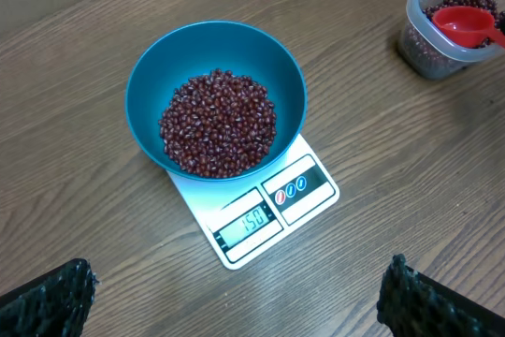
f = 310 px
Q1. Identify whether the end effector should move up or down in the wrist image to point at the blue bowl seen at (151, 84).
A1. up

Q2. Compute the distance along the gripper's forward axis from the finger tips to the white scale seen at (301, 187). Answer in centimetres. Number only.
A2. 22.6

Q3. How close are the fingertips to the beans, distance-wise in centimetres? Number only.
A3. 24.2

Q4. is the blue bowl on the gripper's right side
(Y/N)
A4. N

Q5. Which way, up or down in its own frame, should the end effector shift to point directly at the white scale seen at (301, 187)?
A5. down

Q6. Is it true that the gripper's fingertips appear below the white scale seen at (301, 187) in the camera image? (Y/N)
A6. Y

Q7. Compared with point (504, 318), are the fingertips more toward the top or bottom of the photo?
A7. top

